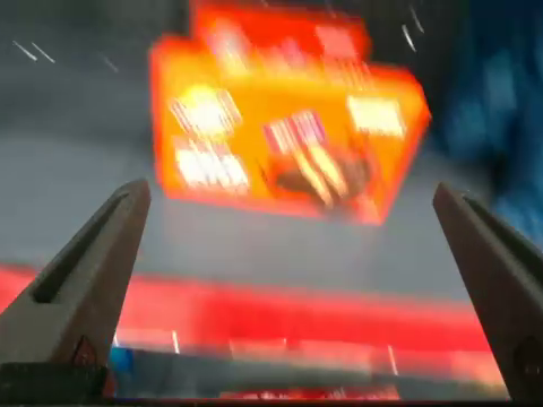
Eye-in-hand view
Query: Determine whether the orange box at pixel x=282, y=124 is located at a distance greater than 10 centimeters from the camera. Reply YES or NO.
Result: YES
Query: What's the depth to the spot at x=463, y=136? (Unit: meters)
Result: About 0.369 meters.
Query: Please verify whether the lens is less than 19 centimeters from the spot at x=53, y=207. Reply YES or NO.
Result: NO
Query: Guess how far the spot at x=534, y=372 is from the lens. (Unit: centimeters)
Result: 7.6 centimeters or so.
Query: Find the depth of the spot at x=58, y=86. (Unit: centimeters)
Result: Roughly 38.2 centimeters.
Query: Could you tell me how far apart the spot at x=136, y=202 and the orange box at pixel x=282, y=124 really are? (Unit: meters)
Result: Roughly 0.158 meters.
